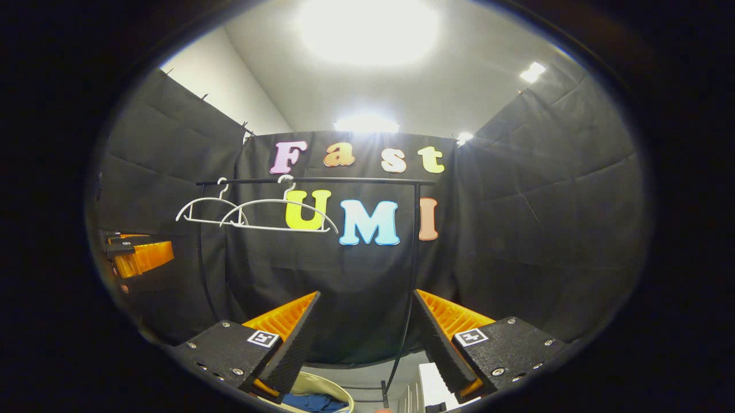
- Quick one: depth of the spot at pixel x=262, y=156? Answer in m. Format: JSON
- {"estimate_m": 1.303}
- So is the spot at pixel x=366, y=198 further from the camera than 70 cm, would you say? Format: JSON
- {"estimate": true}
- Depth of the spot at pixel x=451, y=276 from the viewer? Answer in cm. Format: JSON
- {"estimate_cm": 101.8}
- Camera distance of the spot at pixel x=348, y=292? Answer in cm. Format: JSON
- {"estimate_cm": 98.9}
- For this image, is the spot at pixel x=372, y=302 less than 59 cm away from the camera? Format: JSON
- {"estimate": false}
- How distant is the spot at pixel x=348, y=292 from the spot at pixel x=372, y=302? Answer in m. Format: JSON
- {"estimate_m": 0.162}
